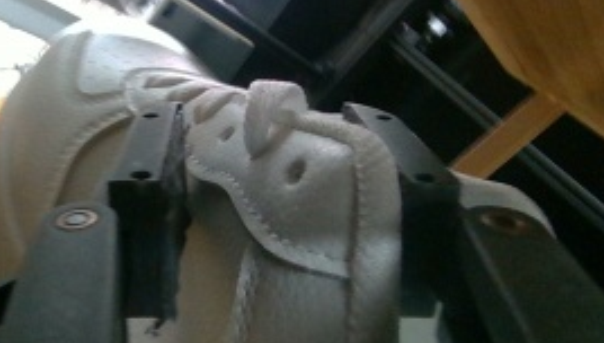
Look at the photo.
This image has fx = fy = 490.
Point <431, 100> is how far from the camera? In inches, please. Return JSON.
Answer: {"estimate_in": 54.2}
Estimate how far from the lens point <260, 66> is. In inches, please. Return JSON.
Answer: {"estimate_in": 60.5}
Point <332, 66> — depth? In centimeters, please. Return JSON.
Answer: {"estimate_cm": 152.1}
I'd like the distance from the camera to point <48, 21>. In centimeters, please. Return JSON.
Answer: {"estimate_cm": 156.5}
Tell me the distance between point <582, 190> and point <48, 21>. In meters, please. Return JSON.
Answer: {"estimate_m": 1.622}
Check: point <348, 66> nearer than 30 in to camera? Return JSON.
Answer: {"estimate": false}
